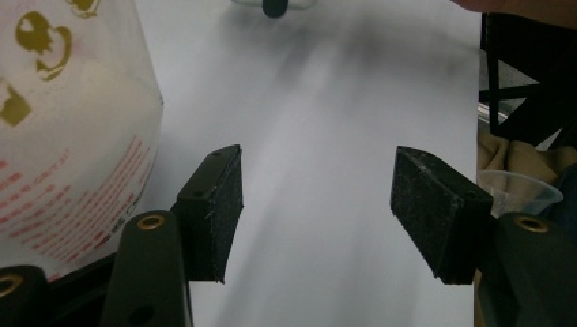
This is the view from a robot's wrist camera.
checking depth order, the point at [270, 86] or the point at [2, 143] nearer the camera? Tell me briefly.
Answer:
The point at [2, 143], it seems.
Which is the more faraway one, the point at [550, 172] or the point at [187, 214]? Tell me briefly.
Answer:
The point at [550, 172], it's more distant.
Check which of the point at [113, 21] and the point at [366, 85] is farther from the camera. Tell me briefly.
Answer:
the point at [366, 85]
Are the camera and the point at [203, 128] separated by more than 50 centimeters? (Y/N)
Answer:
N
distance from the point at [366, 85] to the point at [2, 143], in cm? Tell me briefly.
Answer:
I'd say 24.9 centimeters.
